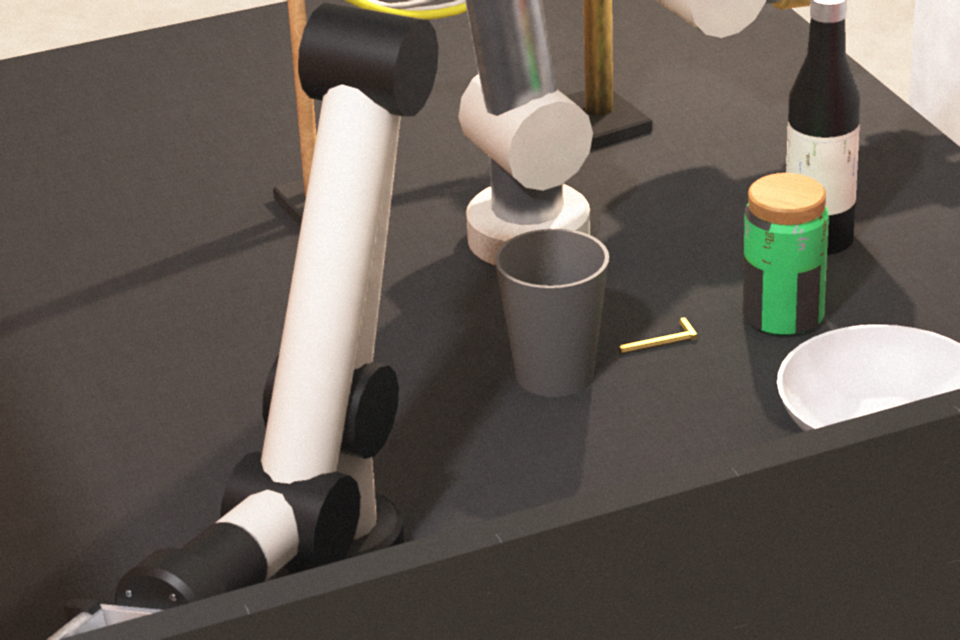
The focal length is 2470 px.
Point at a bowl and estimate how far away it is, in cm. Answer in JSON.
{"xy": [865, 372], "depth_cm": 194.7}
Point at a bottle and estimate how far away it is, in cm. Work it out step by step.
Location: (827, 120)
Edges: (788, 125), (858, 128)
Apparent size = sqrt((858 - 788)^2 + (128 - 125)^2) = 70 px
Actual size: about 5.8 cm
Depth = focal length * actual size / apparent size = 2470 * 5.8 / 70 = 204.7 cm
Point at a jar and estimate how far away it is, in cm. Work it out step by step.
Location: (785, 254)
Edges: (781, 335), (788, 173)
Apparent size = sqrt((788 - 781)^2 + (335 - 173)^2) = 162 px
Actual size: about 13.2 cm
Depth = focal length * actual size / apparent size = 2470 * 13.2 / 162 = 201.3 cm
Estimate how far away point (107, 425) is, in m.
1.949
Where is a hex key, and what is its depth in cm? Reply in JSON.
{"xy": [662, 340], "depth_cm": 201.1}
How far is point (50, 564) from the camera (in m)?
1.803
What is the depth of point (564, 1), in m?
2.566
